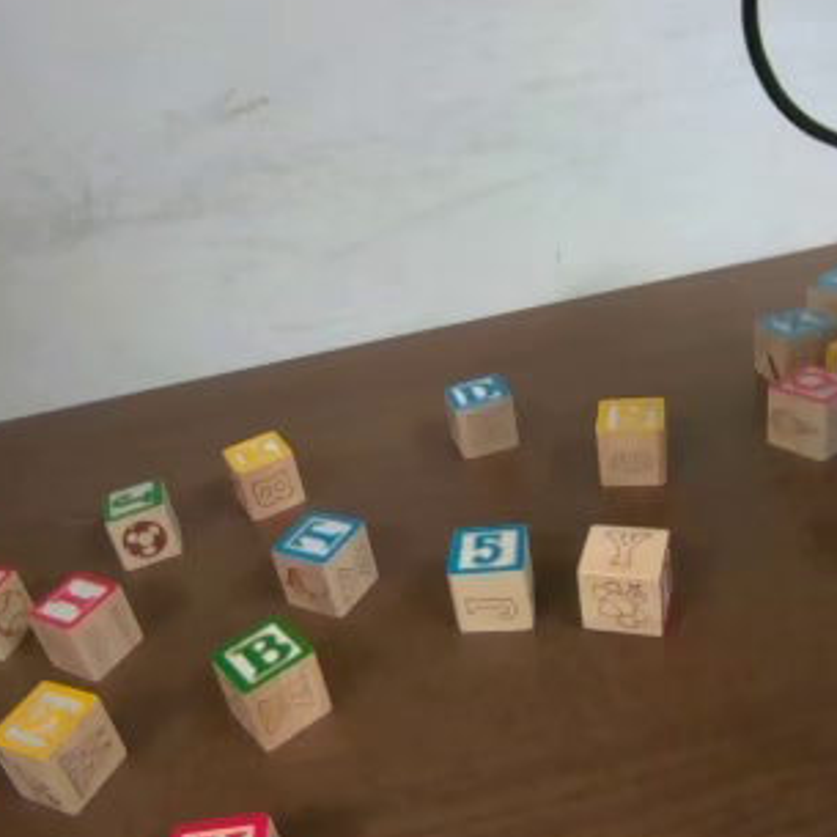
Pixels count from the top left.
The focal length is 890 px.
Drag the green block near 270,651 horizontally toward the nearest side edge of the frame. Which of its sides is at the back, right or left? -> right
Taking min over x of the image's centre point and the green block near 270,651, which would be picked, the object or the centre? -> the object
